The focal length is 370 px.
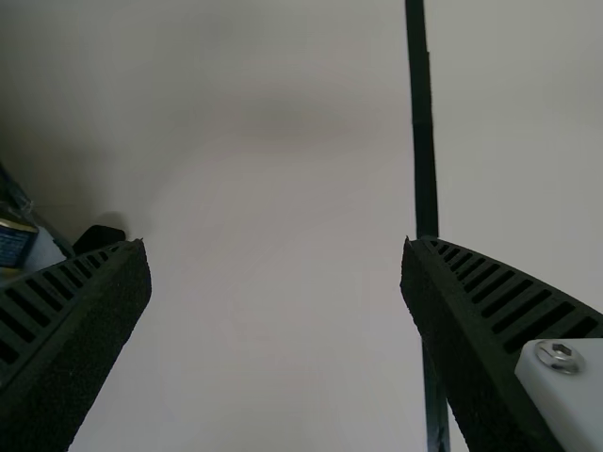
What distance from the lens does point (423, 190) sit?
333mm

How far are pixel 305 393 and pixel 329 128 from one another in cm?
24.3

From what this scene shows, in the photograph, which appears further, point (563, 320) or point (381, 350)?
point (381, 350)

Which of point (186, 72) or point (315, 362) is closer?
point (315, 362)

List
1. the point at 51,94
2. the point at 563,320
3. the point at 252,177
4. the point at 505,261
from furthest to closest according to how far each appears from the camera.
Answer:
the point at 51,94 > the point at 252,177 > the point at 505,261 > the point at 563,320

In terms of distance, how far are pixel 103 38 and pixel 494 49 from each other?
0.42 metres

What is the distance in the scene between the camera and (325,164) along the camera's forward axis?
351 mm

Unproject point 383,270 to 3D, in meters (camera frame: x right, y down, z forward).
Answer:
(0.072, 0.040, 0.327)

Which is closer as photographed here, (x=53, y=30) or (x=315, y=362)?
(x=315, y=362)

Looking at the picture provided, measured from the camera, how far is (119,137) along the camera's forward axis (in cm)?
39.2

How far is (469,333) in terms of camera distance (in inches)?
2.88

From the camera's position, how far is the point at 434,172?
1.095 ft

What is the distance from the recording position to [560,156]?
0.32 meters

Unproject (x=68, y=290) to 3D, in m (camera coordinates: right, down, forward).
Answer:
(-0.055, 0.015, 0.086)

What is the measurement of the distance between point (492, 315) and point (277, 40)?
1.228 feet

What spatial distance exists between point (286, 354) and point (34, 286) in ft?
0.88

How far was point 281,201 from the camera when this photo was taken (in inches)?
13.88

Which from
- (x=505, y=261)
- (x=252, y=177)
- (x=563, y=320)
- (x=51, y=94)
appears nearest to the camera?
(x=563, y=320)

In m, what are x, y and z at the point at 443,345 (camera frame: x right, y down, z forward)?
(0.032, 0.028, 0.085)

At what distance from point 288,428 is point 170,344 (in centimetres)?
13.4

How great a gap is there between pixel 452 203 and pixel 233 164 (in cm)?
20.9

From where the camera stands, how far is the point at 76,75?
0.41m

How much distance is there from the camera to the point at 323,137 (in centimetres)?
35.5
